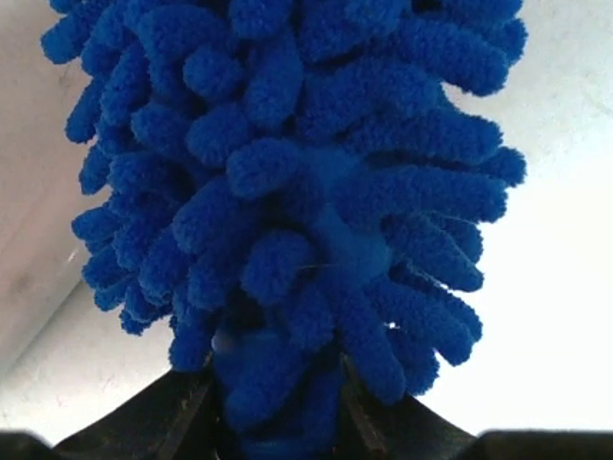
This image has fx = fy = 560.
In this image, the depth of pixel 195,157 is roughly eleven centimetres.
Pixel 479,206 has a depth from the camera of eleven centimetres.
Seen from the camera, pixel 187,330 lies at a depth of eleven centimetres.
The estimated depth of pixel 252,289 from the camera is ten centimetres.
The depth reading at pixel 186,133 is eleven centimetres.
